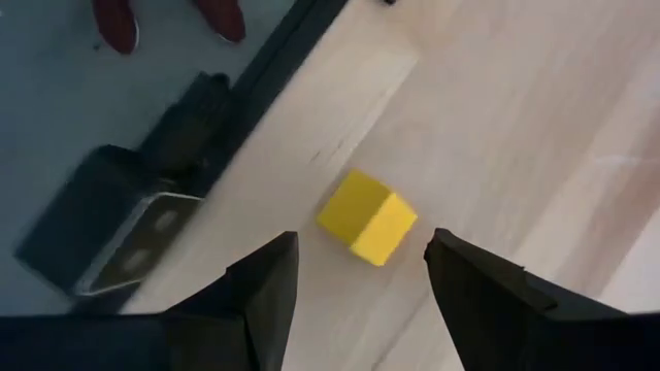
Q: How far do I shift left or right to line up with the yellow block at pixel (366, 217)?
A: For the yellow block at pixel (366, 217): 0.2 inches right.
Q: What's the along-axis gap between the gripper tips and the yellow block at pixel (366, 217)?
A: I'd say 1.3 inches.
